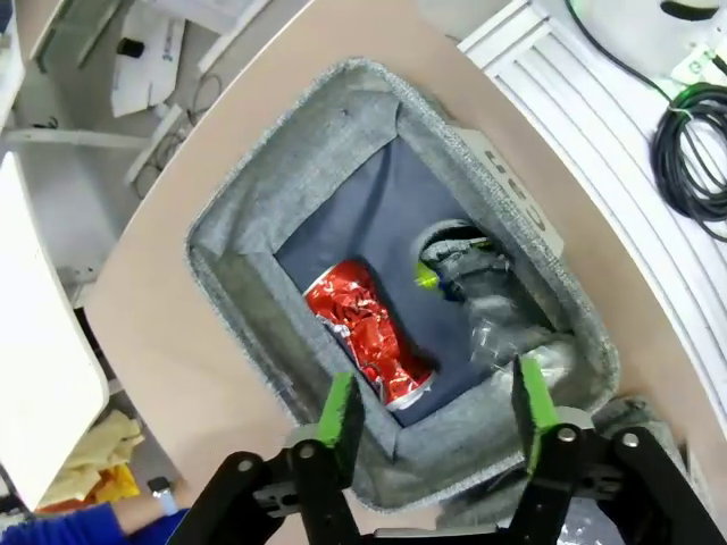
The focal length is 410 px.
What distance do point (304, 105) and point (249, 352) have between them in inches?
7.52

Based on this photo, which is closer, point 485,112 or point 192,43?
point 485,112

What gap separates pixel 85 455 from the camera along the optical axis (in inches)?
63.93

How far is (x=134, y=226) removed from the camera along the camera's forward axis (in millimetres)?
450

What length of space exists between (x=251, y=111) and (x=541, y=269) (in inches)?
12.09

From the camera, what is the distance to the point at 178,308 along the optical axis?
1.448 feet

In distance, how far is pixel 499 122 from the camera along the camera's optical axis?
30.4 centimetres

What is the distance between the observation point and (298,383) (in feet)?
1.097

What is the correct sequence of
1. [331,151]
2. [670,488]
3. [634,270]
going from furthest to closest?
[331,151]
[634,270]
[670,488]

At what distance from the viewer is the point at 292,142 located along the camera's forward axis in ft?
1.007

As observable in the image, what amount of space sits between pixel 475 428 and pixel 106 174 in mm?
1871

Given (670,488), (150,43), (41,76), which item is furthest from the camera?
(41,76)

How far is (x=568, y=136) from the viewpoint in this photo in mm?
401

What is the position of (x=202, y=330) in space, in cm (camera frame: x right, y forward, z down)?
(-18.0, 43.3, 5.8)

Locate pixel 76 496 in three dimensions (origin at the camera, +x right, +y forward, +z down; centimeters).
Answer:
(-146.2, 150.7, 110.7)

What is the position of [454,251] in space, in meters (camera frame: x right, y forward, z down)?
(0.067, 0.298, -0.020)

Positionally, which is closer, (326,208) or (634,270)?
(634,270)

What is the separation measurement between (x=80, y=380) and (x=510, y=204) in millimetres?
685

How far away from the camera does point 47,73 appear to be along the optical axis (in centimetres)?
161.0

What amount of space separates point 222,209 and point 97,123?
5.673 ft

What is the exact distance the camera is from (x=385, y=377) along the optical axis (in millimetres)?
306

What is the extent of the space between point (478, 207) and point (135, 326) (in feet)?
1.428

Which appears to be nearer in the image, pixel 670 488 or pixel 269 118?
pixel 670 488
